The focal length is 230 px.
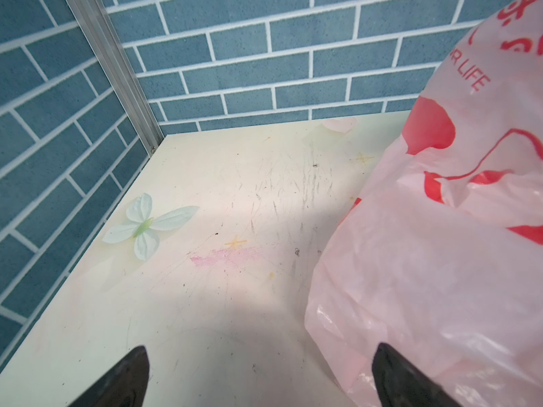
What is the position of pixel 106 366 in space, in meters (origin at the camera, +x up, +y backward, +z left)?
(-0.124, -0.168, 0.134)

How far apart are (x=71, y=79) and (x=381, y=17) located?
1.451 feet

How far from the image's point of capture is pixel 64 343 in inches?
7.29

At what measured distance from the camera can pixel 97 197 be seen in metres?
0.349

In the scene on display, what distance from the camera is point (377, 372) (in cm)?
8.4

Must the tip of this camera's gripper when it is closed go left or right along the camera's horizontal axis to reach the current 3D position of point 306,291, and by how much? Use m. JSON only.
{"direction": "right", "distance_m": 0.036}

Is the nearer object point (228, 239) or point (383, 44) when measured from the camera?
point (228, 239)

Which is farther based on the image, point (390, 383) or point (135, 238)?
point (135, 238)

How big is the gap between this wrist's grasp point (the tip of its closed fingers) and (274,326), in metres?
0.097

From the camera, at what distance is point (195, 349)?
172mm

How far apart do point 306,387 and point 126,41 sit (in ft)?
1.651

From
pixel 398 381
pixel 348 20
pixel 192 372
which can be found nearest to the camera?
pixel 398 381

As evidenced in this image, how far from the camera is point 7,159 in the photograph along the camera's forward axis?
242 millimetres

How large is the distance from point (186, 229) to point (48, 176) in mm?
195

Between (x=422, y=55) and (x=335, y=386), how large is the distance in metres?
0.427

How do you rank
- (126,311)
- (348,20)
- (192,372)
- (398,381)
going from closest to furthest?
(398,381) < (192,372) < (126,311) < (348,20)

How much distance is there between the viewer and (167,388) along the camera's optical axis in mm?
155

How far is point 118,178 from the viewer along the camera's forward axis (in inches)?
15.51

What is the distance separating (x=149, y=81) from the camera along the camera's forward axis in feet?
1.374

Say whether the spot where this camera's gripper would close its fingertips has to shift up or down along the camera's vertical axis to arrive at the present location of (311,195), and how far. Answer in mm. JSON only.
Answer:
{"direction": "up", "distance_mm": 66}

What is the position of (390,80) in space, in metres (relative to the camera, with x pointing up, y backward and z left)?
(0.182, -0.392, -0.189)

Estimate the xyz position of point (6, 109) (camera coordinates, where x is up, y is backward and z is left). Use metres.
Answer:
(0.098, -0.245, 0.294)

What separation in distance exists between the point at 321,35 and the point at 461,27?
18.5cm

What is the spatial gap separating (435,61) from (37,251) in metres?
0.597

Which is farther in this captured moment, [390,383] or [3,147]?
[3,147]

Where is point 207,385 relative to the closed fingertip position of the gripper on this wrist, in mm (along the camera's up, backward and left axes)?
(-66, -65, 41)

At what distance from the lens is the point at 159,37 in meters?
0.374
